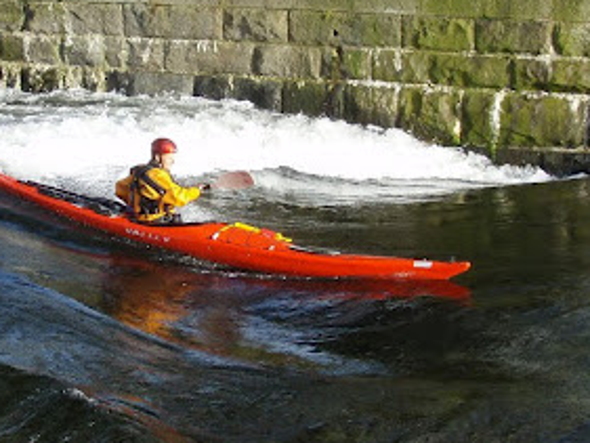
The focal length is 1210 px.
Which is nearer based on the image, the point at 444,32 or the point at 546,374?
the point at 546,374

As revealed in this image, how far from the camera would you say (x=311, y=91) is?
12.1 m

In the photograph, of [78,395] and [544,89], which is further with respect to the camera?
[544,89]

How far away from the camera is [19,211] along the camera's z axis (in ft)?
32.4

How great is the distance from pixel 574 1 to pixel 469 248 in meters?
3.21

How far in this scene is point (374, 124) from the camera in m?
11.8

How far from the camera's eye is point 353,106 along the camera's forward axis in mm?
11871

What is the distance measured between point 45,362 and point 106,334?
65 cm

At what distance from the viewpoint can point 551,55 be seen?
11.2 meters

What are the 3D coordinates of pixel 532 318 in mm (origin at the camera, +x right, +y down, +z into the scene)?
(1478, 601, 7633)

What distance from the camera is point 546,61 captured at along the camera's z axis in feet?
36.9

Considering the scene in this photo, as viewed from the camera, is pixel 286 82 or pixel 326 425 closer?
pixel 326 425

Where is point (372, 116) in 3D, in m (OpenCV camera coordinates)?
(0.75, -1.02, 11.77)

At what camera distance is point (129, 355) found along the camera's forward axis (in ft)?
22.9

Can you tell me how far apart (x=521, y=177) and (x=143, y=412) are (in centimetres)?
597

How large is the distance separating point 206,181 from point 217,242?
5.01 ft

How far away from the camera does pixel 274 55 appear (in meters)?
12.2

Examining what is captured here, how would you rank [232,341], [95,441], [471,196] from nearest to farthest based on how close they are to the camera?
[95,441] → [232,341] → [471,196]

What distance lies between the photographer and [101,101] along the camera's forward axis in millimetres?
12655

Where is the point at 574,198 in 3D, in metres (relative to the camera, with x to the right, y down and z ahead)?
(2.37, -0.20, 10.39)

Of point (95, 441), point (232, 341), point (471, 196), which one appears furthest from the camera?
point (471, 196)

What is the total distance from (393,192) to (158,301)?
3200 millimetres

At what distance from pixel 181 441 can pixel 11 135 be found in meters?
6.50
